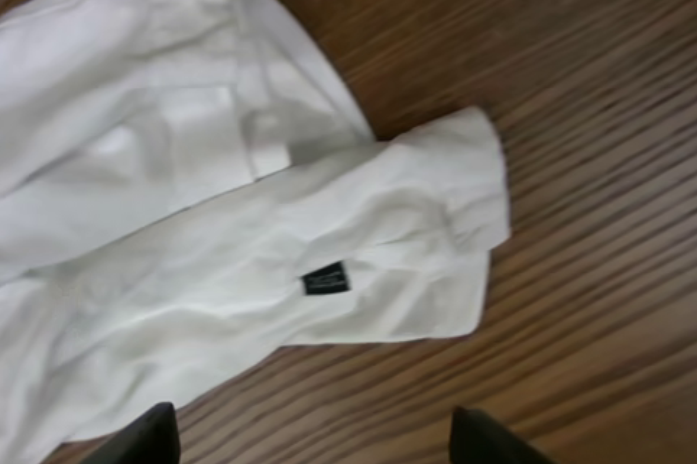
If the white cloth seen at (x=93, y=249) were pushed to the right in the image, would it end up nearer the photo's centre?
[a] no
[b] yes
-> b
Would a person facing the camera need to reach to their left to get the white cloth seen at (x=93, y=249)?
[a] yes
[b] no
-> b
